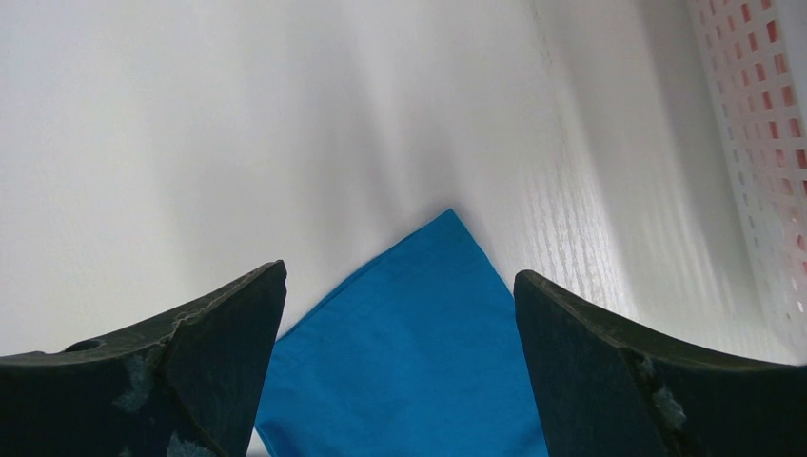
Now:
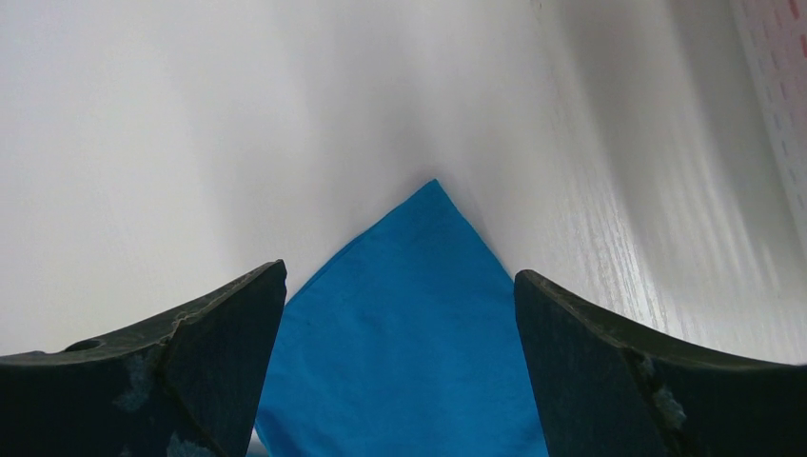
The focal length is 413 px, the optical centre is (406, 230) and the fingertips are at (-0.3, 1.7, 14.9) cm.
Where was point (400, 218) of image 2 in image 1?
[417, 243]
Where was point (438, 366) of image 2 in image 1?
[445, 379]
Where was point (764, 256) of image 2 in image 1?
[724, 283]
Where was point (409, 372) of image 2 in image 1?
[417, 385]
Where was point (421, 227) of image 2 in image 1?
[436, 251]
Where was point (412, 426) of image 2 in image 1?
[417, 435]
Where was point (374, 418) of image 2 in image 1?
[381, 429]
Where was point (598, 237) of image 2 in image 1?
[591, 265]
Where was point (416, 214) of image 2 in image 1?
[432, 240]
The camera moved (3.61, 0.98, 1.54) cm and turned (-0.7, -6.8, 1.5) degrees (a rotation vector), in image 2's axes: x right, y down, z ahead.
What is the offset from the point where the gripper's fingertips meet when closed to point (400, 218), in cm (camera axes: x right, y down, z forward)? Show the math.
Same point in image 1: (417, 243)
Lens distortion: small
With the camera's turn undone = (417, 243) rotated by (0.7, 6.8, -1.5) degrees = (467, 237)
Shift in x = 467 - 400 = 67 px
Pixels from centre = 467 - 406 = 61 px
Depth = (focal length × move right - pixels from centre × move ahead) / shift = (413 × 3.61 - 61 × 1.54) / 67 = (1490.93 - 93.94) / 67 = 1396.99 / 67 = 20.9 cm
Right of the camera = (x - centre x) × depth / focal length = (400 - 406) × 20.9 / 413 = -0.3 cm
Down from the camera = (y - centre y) × depth / focal length = (218 - 230) × 20.9 / 413 = -0.6 cm
From the fingertips = (right, down, depth) - fingertips = (-0.3, -0.6, 20.9) - (-0.3, 1.7, 14.9) = (0.0, -2.3, 6.0) cm
Between the fingers? no
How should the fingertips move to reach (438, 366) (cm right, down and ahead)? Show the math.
Same point in image 1: (445, 379)
Lens distortion: small
With the camera's turn undone = (445, 379) rotated by (0.7, 6.8, -1.5) degrees = (499, 374)
Shift in x = 499 - 438 = 61 px
Pixels from centre = 499 - 406 = 93 px
Depth = (focal length × move right - pixels from centre × move ahead) / shift = (413 × 3.61 - 93 × 1.54) / 61 = (1490.93 - 143.22) / 61 = 1347.71 / 61 = 22.1 cm
Right of the camera = (x - centre x) × depth / focal length = (438 - 406) × 22.1 / 413 = 1.7 cm
Down from the camera = (y - centre y) × depth / focal length = (366 - 230) × 22.1 / 413 = 7.3 cm
From the fingertips = (right, down, depth) - fingertips = (1.7, 7.3, 22.1) - (-0.3, 1.7, 14.9) = (2.0, 5.6, 7.2) cm
Between the fingers? no
